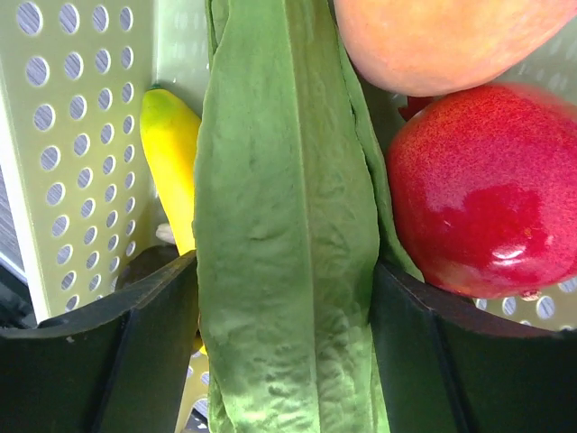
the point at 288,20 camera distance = 3.6 in
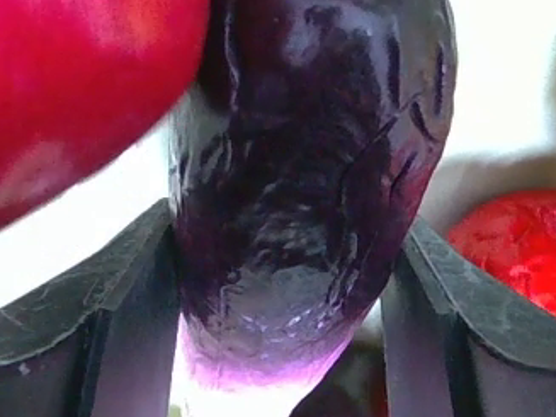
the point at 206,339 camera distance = 3.8 in
